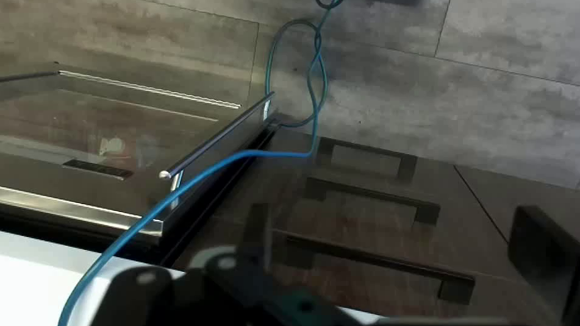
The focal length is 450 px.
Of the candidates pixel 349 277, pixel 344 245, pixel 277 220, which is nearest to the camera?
pixel 349 277

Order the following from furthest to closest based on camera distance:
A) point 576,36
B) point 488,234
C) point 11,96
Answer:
point 576,36
point 11,96
point 488,234

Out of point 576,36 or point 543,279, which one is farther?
point 576,36

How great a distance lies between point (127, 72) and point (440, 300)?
3.535ft

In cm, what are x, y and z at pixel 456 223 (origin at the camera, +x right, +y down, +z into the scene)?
(26.3, 9.6, 69.5)

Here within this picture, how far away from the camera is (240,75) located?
4.008ft

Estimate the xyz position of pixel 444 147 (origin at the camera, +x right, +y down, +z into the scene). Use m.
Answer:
(0.415, -0.042, 1.186)

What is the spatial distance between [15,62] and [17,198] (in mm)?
1039

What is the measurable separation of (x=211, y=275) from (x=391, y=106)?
111.9 centimetres

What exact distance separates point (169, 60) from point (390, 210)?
31.79 inches

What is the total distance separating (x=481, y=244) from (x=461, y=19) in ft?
2.202

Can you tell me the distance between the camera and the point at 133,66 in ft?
4.137

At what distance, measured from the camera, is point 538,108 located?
1.126 metres

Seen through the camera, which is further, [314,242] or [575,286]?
[314,242]

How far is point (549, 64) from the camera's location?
109.4 cm

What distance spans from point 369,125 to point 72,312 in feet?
2.985

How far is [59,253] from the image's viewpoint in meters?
0.439

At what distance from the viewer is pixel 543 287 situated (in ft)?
0.441

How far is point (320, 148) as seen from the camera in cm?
99.1

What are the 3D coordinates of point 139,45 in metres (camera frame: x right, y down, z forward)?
(-0.408, -0.320, 1.244)

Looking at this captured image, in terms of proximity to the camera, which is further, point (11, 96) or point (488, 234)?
point (11, 96)

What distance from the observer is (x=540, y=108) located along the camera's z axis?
3.694 ft

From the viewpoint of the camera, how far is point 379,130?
1.198 m
